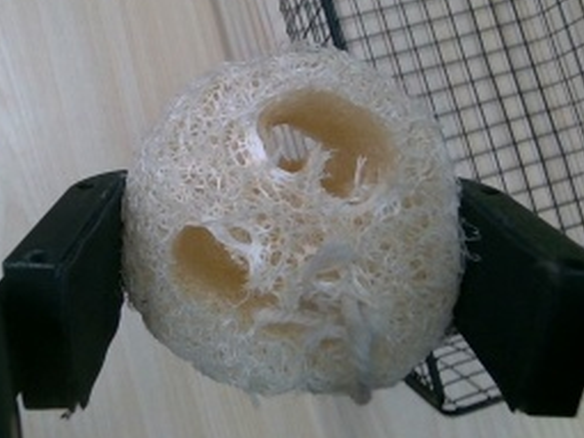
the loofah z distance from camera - 7 cm
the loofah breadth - 5 cm
